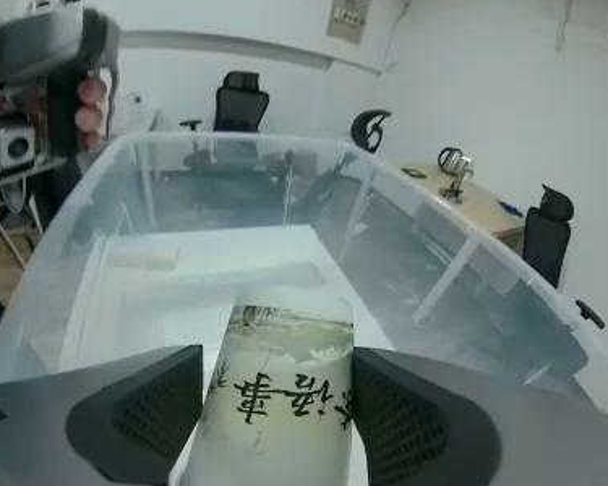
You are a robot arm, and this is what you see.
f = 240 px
Query: What is the distance between the spot at (302, 109) and the spot at (470, 157), measured point to point?
A. 94 cm
B. 177 cm
C. 50 cm
Result: B
Query: What is the distance between the spot at (158, 46) and the spot at (359, 125), measured point to point?
A. 194 cm
B. 126 cm
Result: A
Query: What is the distance between the spot at (433, 21) and the spot at (420, 60), measured point to point?
A. 43 cm
B. 5 cm
C. 22 cm
D. 11 cm
Result: A
Query: the depth at the spot at (302, 109)?
A. 161 cm
B. 247 cm
Result: B
Query: does the spot at (438, 102) sit closer to the lens than the spot at (359, 125) does
A. No
B. Yes
Result: A
Query: Between the spot at (420, 60) and the spot at (158, 46), which is at greater depth?
A. the spot at (158, 46)
B. the spot at (420, 60)
Result: B
Query: What's the depth of the spot at (433, 21) in this frame?
A. 178 cm
B. 121 cm
C. 81 cm
Result: A
Query: Estimate how far from the lens the spot at (470, 157) is.
A. 119 cm
B. 303 cm
C. 190 cm
Result: C
